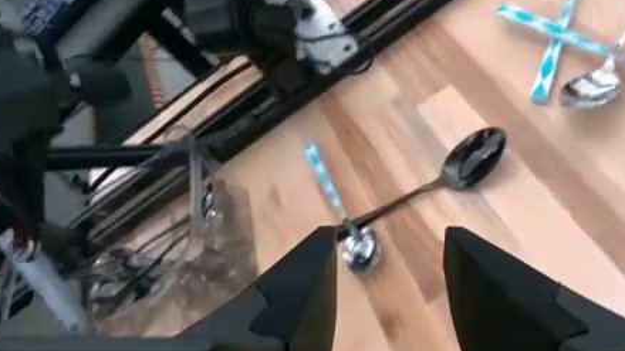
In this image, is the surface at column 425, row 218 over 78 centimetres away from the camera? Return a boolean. false
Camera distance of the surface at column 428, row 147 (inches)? 17.4
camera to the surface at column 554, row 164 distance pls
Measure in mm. 367
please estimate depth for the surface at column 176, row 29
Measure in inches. 37.1
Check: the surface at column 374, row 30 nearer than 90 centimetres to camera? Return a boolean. true
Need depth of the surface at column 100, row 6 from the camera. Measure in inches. 36.4
